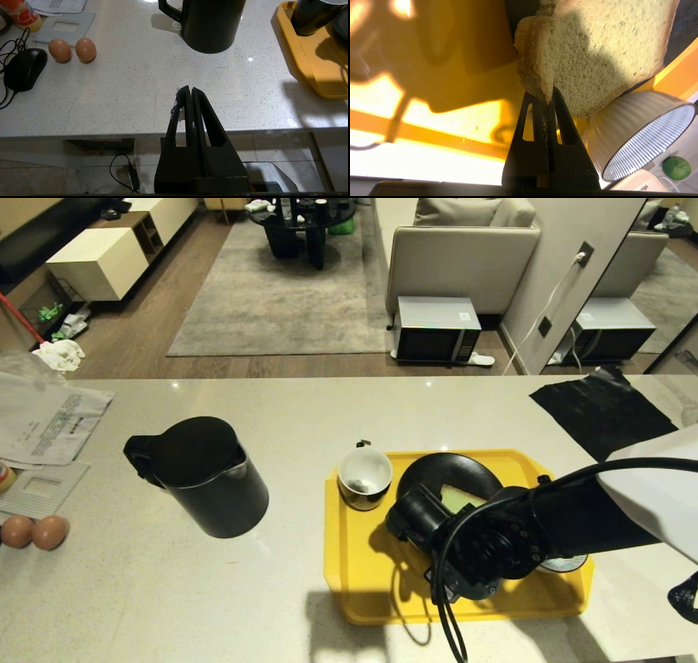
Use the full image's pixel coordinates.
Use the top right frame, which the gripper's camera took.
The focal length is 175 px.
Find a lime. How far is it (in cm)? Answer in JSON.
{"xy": [676, 167], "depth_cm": 50.5}
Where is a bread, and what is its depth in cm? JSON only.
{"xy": [594, 54], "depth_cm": 13.6}
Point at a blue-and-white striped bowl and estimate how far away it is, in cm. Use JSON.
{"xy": [643, 136], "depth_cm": 22.4}
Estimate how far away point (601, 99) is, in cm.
17.1
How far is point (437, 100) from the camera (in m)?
0.123
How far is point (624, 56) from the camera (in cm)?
15.0
